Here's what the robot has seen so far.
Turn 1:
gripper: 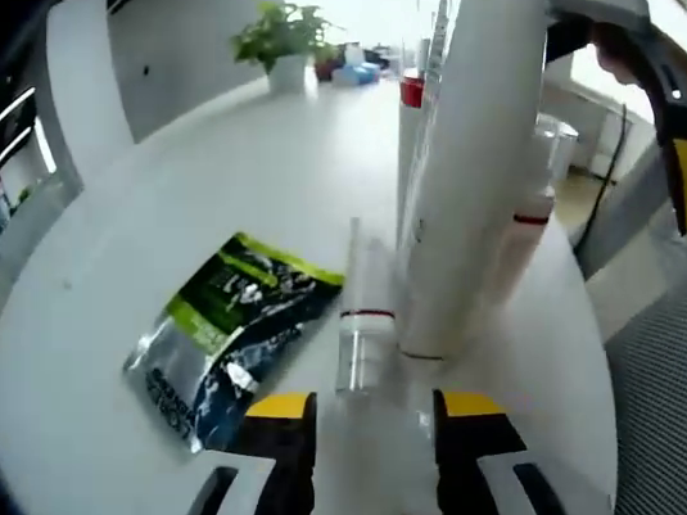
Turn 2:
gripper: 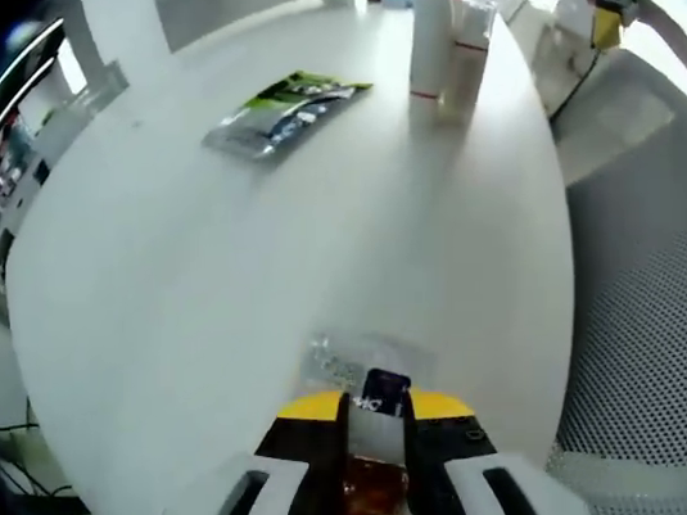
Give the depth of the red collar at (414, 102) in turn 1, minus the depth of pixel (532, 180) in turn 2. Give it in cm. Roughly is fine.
-9 cm

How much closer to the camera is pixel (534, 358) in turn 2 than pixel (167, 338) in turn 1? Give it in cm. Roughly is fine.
5 cm

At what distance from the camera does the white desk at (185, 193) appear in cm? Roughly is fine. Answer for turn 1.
32 cm

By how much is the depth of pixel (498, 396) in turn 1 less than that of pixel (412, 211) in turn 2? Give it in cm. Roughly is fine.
5 cm

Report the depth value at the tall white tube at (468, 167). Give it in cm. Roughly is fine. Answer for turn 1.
4 cm

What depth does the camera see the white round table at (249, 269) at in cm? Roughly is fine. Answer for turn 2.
16 cm

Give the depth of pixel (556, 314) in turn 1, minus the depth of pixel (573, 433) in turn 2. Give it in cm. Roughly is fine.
5 cm

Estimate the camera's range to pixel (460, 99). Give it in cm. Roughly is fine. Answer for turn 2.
18 cm

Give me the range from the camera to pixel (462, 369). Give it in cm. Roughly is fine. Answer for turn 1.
13 cm

